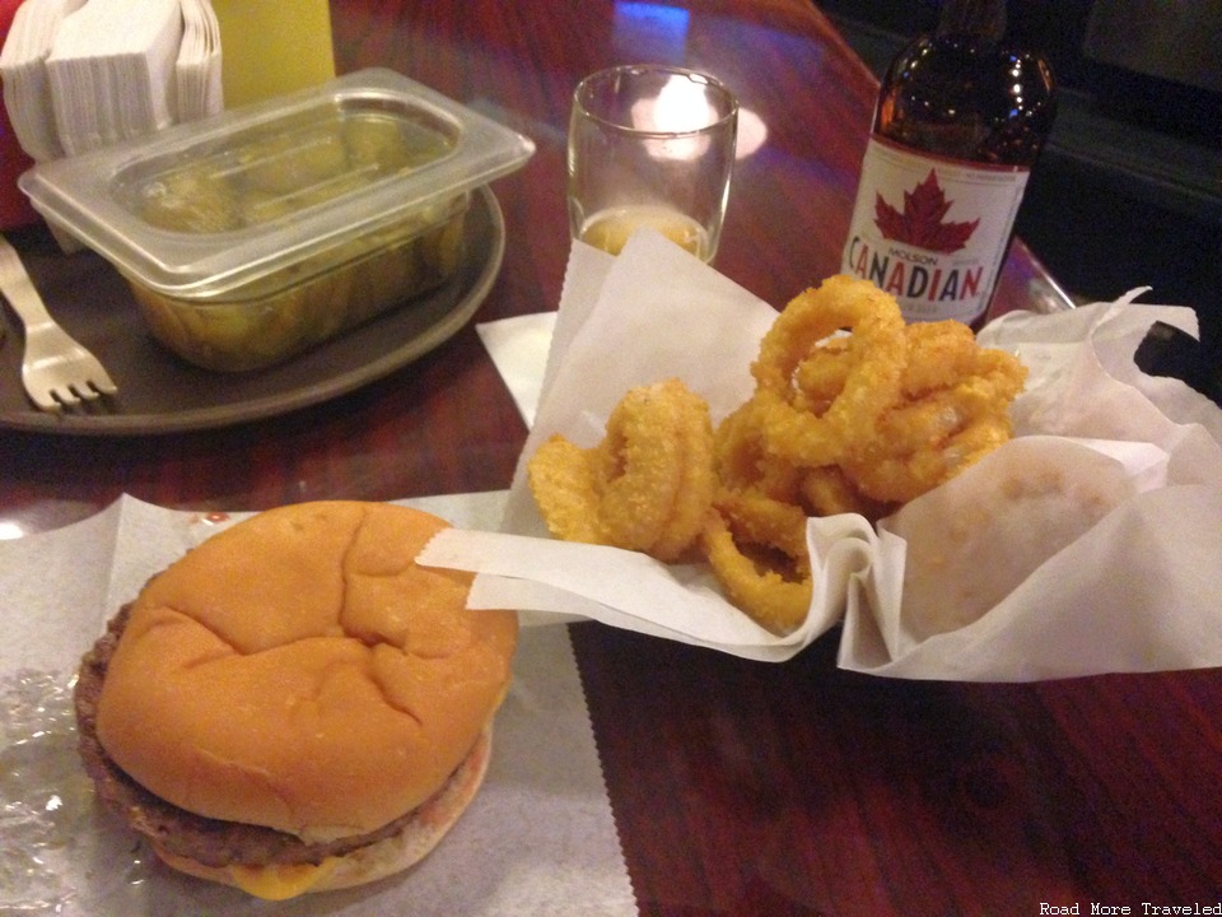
To grasp the drinking glass, what opening width is needed, in cm?
=> The drinking glass is approximately 6.2 centimeters in width.
How about the hamburger bun near <295, 701>, does it exceed 5 centimeters across?
=> yes
For the beef patty and the drinking glass, whose distance to the camera is larger?
=> Between the drinking glass and the beef patty, the one that lies farther from the camera is the drinking glass.
Work out how far the pile of onion rings is from the camera's viewpoint. Give it in cm.
=> In camera coordinates, the pile of onion rings has a depth of 31.0 centimeters.
